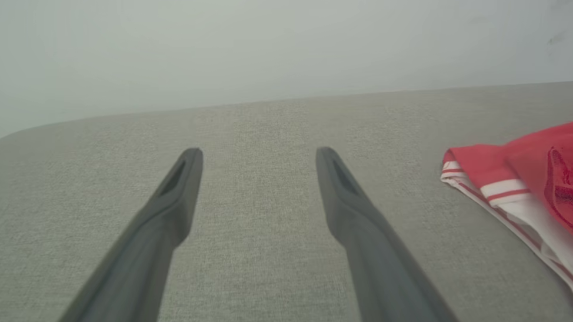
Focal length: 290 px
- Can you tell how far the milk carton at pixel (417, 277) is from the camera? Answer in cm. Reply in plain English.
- I don't see a milk carton.
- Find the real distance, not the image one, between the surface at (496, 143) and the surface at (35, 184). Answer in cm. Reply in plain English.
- 50.3 cm or so.
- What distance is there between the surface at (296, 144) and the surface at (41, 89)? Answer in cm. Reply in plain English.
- approx 61.5 cm
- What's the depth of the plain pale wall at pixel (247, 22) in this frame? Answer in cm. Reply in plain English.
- Around 54.7 cm.
